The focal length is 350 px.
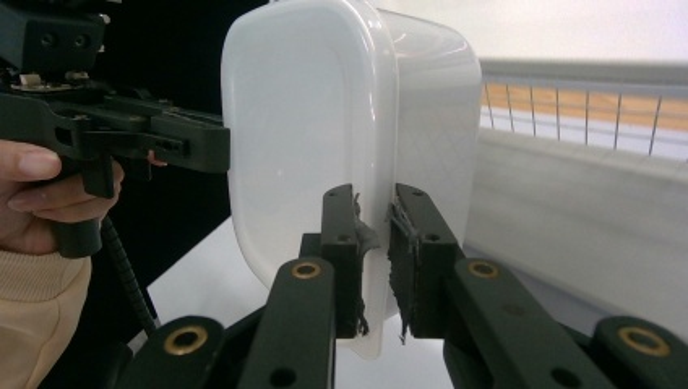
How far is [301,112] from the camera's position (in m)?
0.152

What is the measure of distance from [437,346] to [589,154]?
9.26 inches

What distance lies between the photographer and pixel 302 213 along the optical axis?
0.558 ft

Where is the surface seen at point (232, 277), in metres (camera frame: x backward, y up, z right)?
(-0.457, -0.107, -0.143)

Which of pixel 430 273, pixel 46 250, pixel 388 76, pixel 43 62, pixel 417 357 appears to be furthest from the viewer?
pixel 417 357

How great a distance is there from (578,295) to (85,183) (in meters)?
0.338

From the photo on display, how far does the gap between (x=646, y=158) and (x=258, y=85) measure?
34.2cm

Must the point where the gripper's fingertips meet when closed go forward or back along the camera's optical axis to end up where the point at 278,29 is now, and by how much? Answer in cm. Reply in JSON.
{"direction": "forward", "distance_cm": 3.6}

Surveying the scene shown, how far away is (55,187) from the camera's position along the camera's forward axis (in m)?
0.202

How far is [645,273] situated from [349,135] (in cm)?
26.2

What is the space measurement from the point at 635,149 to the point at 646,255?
116 mm

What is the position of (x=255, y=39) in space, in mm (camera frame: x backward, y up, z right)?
(-167, 74, -41)

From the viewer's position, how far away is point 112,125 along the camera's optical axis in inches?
7.12

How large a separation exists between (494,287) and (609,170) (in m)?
0.335

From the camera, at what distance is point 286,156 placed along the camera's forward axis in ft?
0.559

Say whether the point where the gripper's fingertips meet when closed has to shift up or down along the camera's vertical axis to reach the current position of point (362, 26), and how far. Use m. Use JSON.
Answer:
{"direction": "up", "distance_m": 0.056}

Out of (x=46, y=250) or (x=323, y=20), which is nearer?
(x=323, y=20)

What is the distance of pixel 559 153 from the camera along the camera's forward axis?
14.02 inches

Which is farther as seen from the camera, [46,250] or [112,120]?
[46,250]

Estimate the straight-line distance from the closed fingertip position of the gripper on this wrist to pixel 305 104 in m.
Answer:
0.062

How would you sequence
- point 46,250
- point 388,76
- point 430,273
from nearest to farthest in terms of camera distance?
point 430,273, point 388,76, point 46,250

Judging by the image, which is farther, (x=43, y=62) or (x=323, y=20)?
(x=43, y=62)

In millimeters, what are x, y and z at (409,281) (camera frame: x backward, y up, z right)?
(-79, -19, 15)

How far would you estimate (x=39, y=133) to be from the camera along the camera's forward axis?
0.174 m

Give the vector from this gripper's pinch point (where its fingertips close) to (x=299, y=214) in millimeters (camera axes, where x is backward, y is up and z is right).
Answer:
(-59, -1, -30)

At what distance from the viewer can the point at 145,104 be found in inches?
8.05

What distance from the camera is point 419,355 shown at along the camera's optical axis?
0.293 meters
